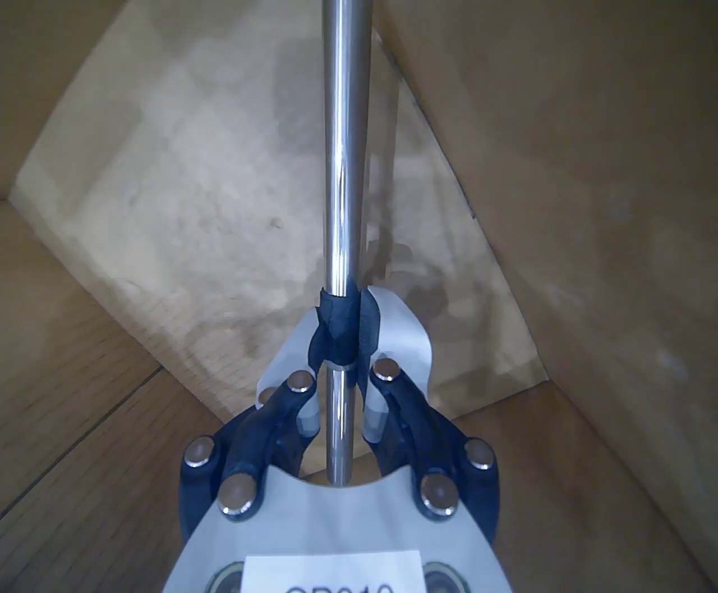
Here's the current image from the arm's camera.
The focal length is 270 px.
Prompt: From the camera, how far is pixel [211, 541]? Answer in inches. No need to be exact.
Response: 2

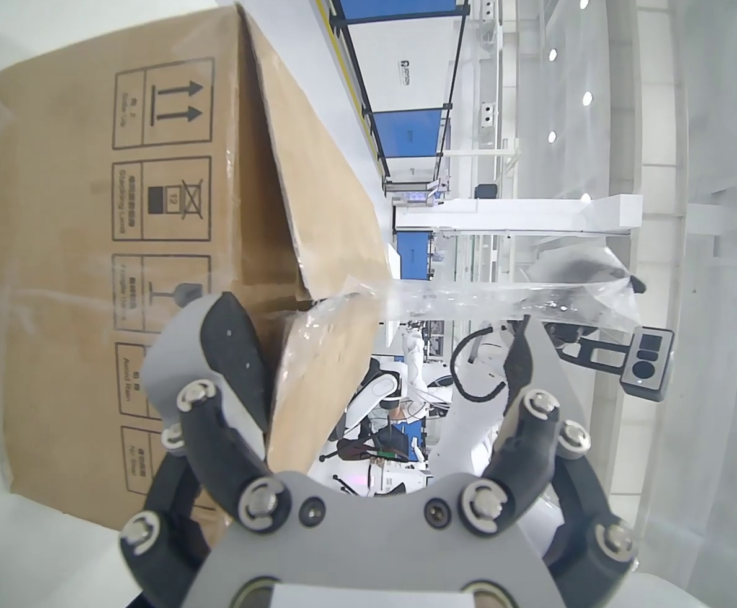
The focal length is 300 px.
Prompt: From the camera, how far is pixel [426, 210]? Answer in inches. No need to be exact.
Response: 276

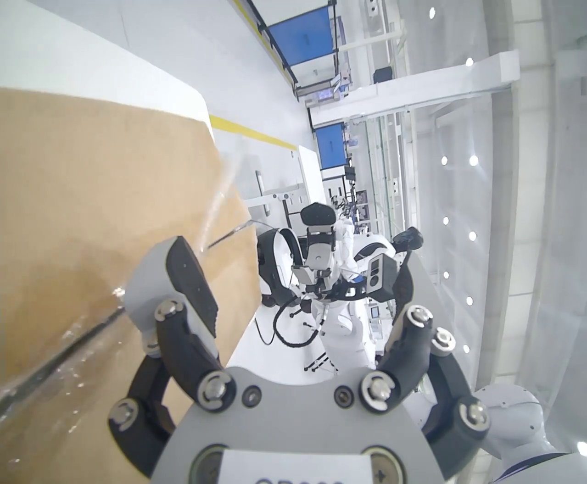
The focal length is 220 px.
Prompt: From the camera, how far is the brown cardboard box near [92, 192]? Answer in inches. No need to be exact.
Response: 5

